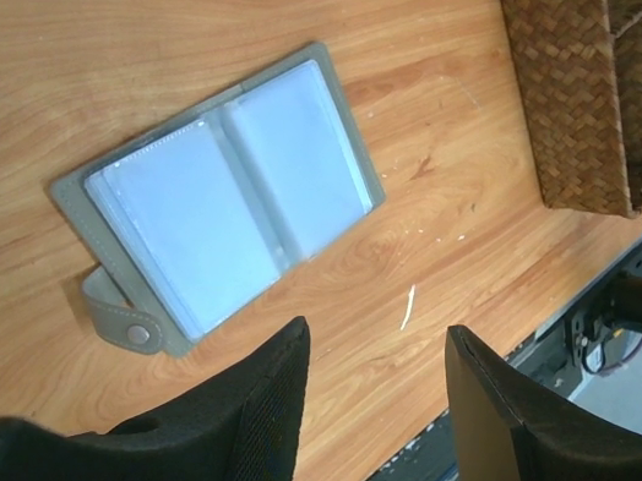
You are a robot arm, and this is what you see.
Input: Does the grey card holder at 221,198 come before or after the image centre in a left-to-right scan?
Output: Before.
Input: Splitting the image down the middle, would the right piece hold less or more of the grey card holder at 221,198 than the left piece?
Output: Less.
